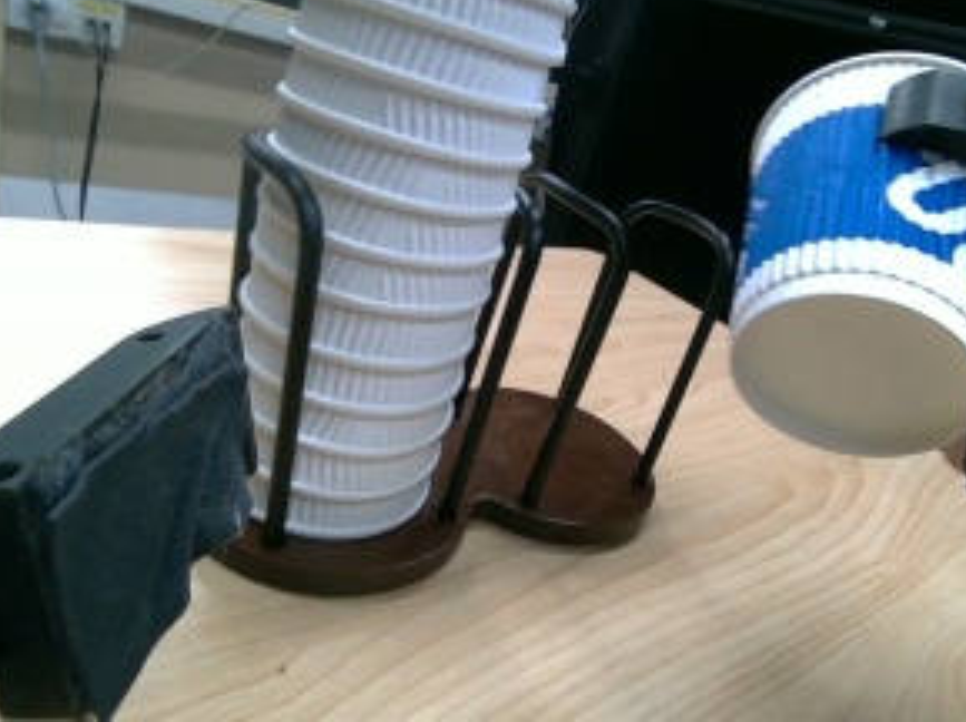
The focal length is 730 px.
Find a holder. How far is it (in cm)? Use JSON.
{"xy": [543, 472], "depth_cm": 28.8}
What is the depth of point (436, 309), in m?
0.218
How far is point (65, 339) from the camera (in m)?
0.317
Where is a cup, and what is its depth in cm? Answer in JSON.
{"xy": [887, 228], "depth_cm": 16.2}
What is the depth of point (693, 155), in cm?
151.3
